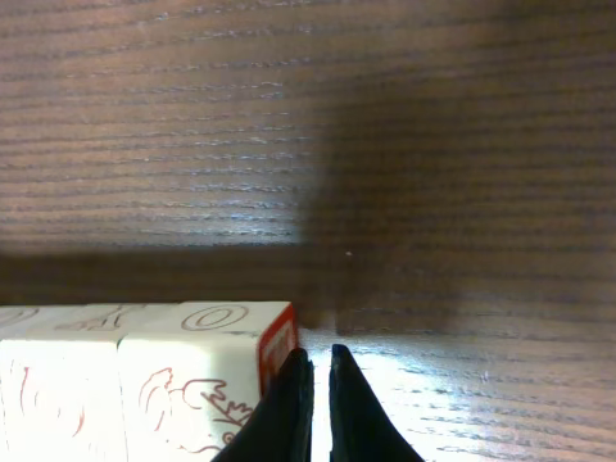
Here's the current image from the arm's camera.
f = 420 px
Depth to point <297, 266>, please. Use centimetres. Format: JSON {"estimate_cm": 10.5}
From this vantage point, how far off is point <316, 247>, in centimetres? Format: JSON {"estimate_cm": 10.3}
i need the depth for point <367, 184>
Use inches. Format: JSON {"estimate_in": 3.9}
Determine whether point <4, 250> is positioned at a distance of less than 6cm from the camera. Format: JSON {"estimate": false}
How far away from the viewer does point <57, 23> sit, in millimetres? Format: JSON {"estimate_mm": 105}
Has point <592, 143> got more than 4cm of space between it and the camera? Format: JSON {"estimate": true}
